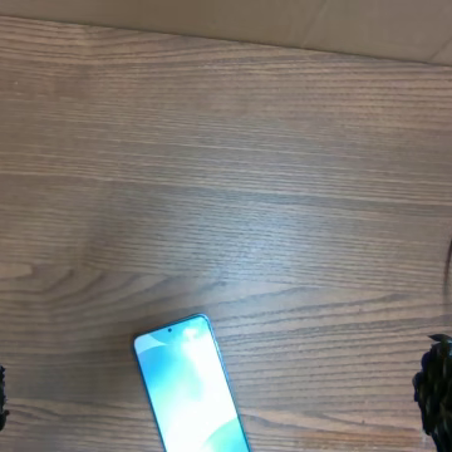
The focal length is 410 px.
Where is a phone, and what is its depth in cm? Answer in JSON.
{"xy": [177, 352], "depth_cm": 38.5}
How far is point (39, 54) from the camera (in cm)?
42.0
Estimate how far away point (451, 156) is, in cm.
44.5
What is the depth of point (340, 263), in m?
0.417
